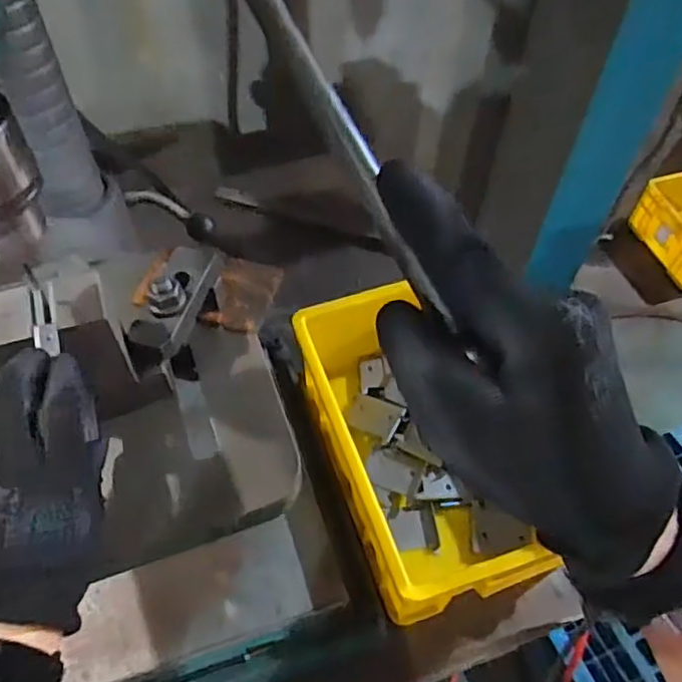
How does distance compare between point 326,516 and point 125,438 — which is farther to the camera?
point 326,516

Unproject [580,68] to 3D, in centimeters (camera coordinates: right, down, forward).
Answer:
(41.3, -47.1, 107.3)

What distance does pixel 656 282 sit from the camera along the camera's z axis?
1.97m

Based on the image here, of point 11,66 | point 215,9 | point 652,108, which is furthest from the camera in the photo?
point 215,9

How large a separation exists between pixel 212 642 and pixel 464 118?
1.17m

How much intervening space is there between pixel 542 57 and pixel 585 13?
0.389 feet

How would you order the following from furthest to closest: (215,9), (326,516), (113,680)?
1. (215,9)
2. (326,516)
3. (113,680)

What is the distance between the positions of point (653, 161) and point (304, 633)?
5.562 feet

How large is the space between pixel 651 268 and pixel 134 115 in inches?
62.26

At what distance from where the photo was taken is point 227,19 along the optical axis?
45.47 inches

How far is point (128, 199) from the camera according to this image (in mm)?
658

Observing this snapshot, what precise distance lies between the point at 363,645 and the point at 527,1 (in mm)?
1056

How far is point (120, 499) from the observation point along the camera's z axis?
40.9cm

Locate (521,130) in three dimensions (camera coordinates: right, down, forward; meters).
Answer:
(0.366, -0.427, 1.265)

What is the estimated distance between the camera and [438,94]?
1382mm

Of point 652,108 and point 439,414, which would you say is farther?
point 652,108

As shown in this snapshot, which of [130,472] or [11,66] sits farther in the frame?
[11,66]

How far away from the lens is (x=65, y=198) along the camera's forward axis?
552 millimetres

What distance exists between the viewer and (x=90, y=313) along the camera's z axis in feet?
1.25

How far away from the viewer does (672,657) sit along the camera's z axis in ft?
0.88

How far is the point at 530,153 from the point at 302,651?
1.05m

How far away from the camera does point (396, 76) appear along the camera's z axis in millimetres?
1394

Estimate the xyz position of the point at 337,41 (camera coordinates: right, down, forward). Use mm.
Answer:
(-7, -596, 1244)
